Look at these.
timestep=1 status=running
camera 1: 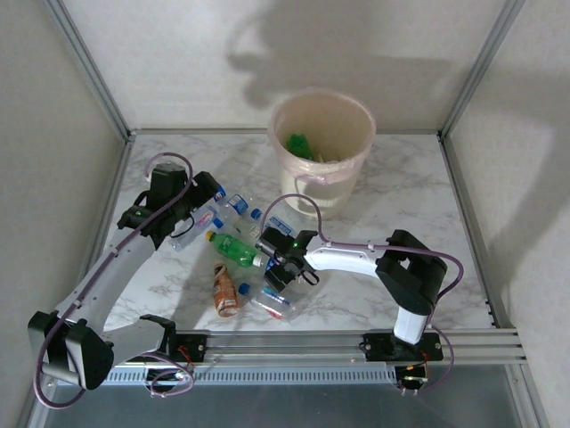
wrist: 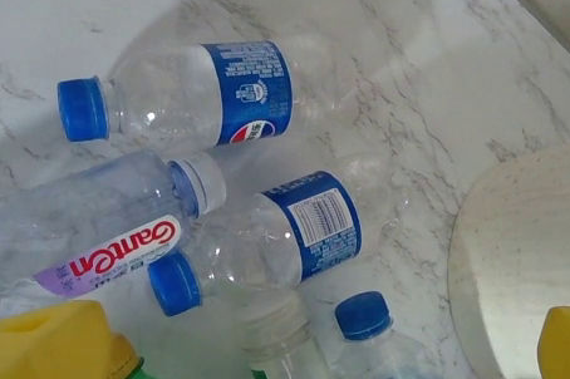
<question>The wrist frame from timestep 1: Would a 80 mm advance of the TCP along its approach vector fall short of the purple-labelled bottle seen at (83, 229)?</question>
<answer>Yep</answer>
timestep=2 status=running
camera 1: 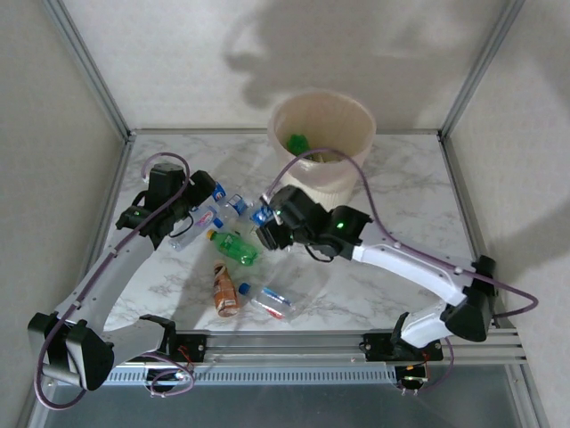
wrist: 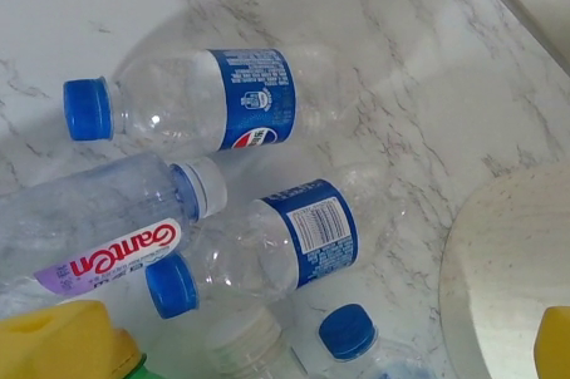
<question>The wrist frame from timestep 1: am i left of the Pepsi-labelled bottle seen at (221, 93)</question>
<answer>Nope</answer>
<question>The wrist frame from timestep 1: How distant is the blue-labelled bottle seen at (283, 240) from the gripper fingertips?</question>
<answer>165 mm</answer>
